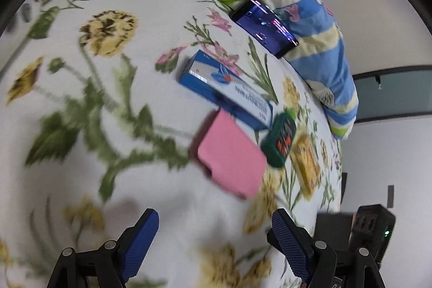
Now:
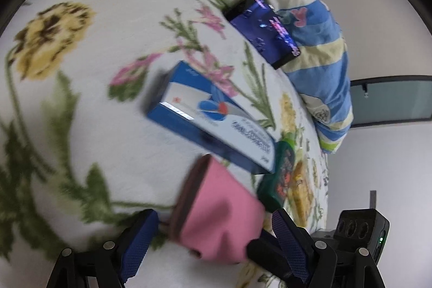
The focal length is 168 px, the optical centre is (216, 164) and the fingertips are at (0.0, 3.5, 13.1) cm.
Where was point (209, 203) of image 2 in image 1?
[218, 139]
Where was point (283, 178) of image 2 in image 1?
[283, 139]
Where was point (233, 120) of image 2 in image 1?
[235, 85]
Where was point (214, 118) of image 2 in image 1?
[222, 83]
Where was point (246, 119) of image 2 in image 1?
[246, 87]
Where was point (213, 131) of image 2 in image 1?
[222, 91]
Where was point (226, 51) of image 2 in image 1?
[232, 44]
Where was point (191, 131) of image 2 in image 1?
[208, 91]
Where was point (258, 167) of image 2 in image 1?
[258, 123]
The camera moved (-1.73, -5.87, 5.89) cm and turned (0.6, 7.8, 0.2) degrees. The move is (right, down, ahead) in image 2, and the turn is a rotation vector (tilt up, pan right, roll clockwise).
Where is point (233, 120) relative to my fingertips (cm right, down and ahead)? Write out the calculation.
In image 1: (235, 85)
Lens distortion: too large to triangulate
Estimated depth ≈ 13.5 cm
Right of the camera = (x - centre x) · depth / focal length = (233 - 216) · 13.5 / 168 = 1.4 cm
Down from the camera = (y - centre y) · depth / focal length = (120 - 164) · 13.5 / 168 = -3.5 cm
From the fingertips = (right, down, depth) - fingertips = (1.4, -3.5, 13.5) - (0.0, 3.5, 13.1) = (1.4, -7.0, 0.4) cm
Between the fingers? no
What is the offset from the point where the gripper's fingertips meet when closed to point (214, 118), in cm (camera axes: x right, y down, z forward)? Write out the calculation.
In image 1: (222, 83)
Lens distortion: too large to triangulate
Estimated depth ≈ 11.9 cm
Right of the camera = (x - centre x) · depth / focal length = (214 - 216) · 11.9 / 168 = -0.1 cm
Down from the camera = (y - centre y) · depth / focal length = (118 - 164) · 11.9 / 168 = -3.3 cm
From the fingertips = (right, down, depth) - fingertips = (-0.1, -3.3, 11.9) - (0.0, 3.5, 13.1) = (-0.1, -6.8, -1.2) cm
Between the fingers? no
